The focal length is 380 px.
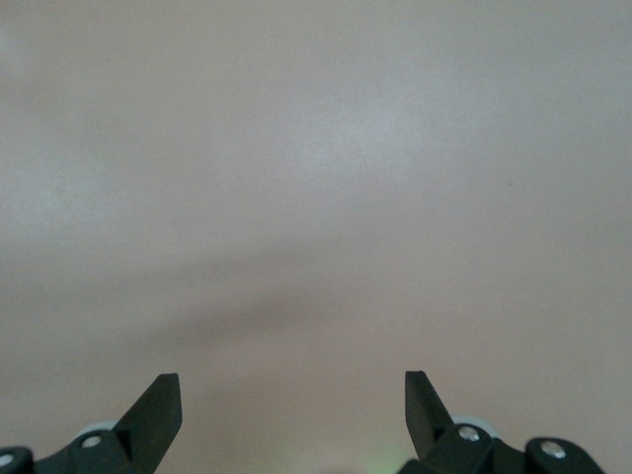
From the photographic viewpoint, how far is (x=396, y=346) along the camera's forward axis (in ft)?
2.200

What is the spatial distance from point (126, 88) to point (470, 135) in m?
0.557

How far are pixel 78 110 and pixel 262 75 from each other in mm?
302

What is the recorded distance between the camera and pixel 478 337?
2.189 ft

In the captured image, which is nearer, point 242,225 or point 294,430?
point 242,225

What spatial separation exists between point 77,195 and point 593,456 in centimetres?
102.8

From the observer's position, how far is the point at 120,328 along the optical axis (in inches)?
26.18

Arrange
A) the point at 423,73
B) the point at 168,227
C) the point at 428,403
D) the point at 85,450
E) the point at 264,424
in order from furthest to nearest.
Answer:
the point at 264,424 > the point at 168,227 > the point at 423,73 > the point at 428,403 > the point at 85,450

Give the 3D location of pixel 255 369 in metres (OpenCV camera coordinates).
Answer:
(-0.112, 0.233, 0.677)

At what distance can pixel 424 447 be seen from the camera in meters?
0.132

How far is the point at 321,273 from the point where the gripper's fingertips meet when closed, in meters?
0.489

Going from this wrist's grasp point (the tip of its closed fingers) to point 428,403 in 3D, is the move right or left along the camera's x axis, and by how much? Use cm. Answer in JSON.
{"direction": "right", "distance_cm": 4.6}

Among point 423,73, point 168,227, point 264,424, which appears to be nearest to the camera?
point 423,73

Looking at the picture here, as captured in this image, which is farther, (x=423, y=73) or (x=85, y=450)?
(x=423, y=73)

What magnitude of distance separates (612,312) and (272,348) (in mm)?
598

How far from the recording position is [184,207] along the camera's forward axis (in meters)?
0.635

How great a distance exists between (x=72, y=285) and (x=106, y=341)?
112 mm

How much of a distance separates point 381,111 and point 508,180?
23.8cm

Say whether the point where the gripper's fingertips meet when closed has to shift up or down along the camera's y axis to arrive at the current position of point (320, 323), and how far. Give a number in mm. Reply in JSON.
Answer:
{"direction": "down", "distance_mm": 88}

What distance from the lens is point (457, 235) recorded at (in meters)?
0.641

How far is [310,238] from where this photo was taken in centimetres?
64.3

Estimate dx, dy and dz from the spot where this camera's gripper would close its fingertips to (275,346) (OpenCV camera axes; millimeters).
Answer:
(-66, 129, 508)

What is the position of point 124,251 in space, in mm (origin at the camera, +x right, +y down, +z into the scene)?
(-329, 22, 646)

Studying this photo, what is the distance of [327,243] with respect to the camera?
64.5cm

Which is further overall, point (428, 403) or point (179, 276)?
point (179, 276)

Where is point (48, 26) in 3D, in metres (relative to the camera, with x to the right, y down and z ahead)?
(-0.421, -0.332, 0.592)

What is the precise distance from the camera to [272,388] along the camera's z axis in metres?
0.682
